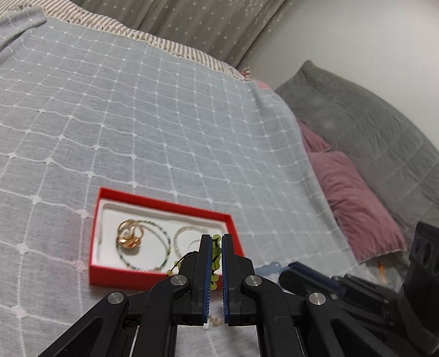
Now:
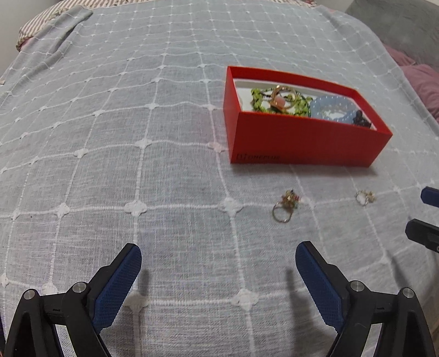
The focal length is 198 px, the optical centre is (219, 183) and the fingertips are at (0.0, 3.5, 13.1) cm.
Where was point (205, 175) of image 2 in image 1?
[67, 297]
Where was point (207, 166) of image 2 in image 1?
[70, 286]
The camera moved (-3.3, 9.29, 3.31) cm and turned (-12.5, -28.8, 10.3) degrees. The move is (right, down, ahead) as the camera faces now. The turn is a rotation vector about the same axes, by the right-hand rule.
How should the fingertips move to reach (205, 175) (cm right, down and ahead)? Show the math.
In image 1: (67, 297)
Lens distortion: too large to triangulate
Estimated depth ≈ 15.5 cm
Right of the camera = (x - centre x) × depth / focal length = (205 - 219) × 15.5 / 198 = -1.1 cm
Down from the camera = (y - centre y) × depth / focal length = (175 - 183) × 15.5 / 198 = -0.6 cm
Offset = (right, down, depth) - fingertips = (-1.1, -0.6, 15.5) - (0.0, 3.5, 13.1) = (-1.1, -4.1, 2.4) cm
Between the fingers? no
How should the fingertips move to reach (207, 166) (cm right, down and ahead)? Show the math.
In image 1: (70, 286)
Lens distortion: too large to triangulate
Estimated depth ≈ 16.0 cm
Right of the camera = (x - centre x) × depth / focal length = (207 - 219) × 16.0 / 198 = -1.0 cm
Down from the camera = (y - centre y) × depth / focal length = (166 - 183) × 16.0 / 198 = -1.4 cm
Offset = (right, down, depth) - fingertips = (-1.0, -1.4, 16.0) - (0.0, 3.5, 13.1) = (-1.0, -4.9, 2.9) cm
Between the fingers? no
